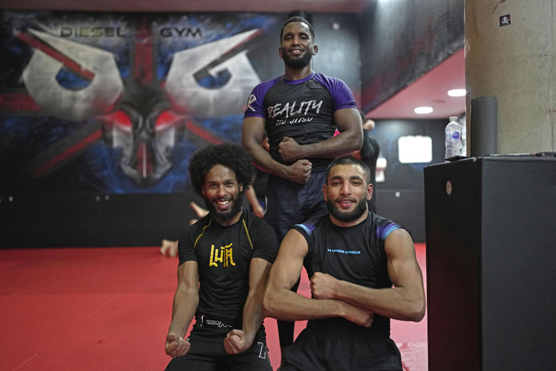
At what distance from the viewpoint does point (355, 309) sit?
171cm

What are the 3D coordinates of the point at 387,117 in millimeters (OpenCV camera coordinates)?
(1977, -1215, 8062)

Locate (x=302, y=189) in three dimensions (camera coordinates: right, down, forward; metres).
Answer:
(0.13, 0.02, 2.33)

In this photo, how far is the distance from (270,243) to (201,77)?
21.6 feet

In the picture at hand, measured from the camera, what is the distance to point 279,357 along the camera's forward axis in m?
2.58

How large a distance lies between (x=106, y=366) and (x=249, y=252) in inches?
46.6

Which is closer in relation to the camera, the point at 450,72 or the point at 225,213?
the point at 225,213

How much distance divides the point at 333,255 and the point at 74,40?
7.83m

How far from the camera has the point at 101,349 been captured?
2.81 metres

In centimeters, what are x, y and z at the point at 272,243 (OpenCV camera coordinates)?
(-3, 27, 208)

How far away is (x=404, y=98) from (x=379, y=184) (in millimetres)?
2202

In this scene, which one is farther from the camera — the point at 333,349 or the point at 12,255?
the point at 12,255

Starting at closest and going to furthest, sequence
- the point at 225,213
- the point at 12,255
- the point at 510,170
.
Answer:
1. the point at 510,170
2. the point at 225,213
3. the point at 12,255

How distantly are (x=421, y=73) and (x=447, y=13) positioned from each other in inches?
33.4

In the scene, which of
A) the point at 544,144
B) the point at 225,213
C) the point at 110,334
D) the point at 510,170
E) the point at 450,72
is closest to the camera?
the point at 510,170

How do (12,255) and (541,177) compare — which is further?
(12,255)

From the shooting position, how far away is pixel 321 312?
171 centimetres

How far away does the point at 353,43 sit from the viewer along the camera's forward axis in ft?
26.8

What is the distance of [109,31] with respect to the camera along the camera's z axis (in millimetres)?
8047

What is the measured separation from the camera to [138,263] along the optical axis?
20.2ft

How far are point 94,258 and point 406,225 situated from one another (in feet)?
17.3

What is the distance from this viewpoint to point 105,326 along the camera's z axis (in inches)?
130

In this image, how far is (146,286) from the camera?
15.3 ft
